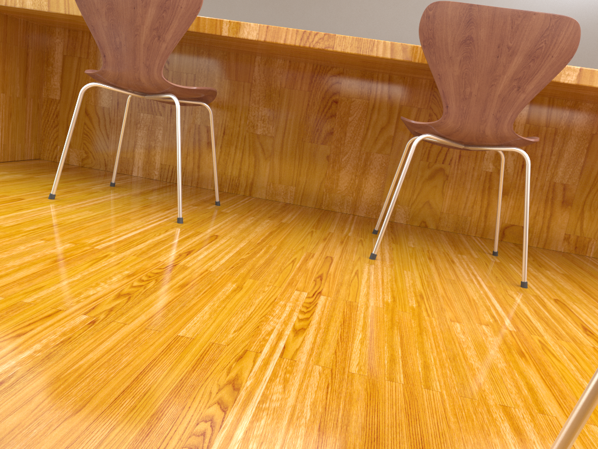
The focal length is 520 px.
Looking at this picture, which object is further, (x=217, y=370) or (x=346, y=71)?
(x=346, y=71)

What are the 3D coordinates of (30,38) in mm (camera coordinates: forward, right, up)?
(2072, -1076, 744)

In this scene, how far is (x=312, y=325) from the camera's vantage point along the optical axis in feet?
2.98

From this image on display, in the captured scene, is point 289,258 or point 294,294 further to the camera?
point 289,258

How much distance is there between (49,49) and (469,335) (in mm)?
2045

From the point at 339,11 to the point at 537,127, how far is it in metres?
0.87

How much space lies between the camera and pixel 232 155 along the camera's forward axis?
2.13m

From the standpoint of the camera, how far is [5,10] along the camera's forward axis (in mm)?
1815

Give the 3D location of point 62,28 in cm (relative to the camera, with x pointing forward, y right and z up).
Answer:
(214, -98, 81)

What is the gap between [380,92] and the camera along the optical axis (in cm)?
199

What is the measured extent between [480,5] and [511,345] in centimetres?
82

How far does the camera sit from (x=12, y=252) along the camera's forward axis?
1.04 meters

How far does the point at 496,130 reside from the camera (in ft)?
4.47

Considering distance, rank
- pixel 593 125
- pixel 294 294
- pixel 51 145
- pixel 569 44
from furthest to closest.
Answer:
pixel 51 145 > pixel 593 125 > pixel 569 44 > pixel 294 294

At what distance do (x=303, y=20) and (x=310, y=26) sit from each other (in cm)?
4

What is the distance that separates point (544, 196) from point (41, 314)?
179cm

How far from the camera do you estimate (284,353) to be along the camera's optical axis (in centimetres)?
79

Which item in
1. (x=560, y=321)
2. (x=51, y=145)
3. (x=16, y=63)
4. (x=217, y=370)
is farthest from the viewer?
(x=51, y=145)

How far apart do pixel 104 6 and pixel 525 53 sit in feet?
3.69

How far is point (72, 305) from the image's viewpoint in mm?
839

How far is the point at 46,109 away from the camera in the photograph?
2.22 metres

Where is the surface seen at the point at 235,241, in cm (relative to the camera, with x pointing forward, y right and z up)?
(140, -17, -4)
